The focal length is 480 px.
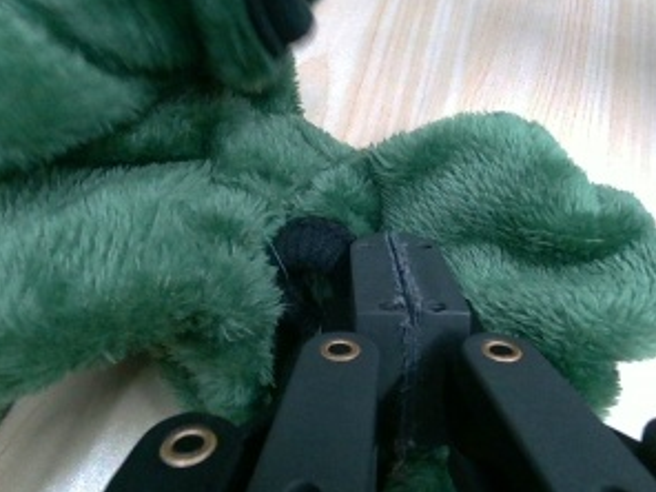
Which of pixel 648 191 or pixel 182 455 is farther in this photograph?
pixel 648 191

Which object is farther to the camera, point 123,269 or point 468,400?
point 123,269

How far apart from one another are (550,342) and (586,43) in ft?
0.515

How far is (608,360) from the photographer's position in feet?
0.288

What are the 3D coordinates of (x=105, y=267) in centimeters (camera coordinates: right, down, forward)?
(-4.6, 0.4, 10.1)

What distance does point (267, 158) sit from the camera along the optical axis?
0.372 ft

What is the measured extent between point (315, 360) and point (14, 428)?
82mm

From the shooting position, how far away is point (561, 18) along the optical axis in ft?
0.648

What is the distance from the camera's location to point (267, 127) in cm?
11.9

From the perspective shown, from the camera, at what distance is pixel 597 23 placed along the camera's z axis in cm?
19.8

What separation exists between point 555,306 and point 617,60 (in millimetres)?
150

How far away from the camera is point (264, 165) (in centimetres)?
11.3

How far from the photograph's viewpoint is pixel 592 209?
0.092 meters

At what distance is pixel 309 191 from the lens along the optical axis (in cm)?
11.6

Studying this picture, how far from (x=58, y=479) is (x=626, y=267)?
4.91 inches

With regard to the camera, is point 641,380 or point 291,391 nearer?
point 291,391

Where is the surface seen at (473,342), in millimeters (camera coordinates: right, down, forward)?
(23, 15, 74)

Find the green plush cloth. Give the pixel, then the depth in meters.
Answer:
(103, 244), 0.104 meters
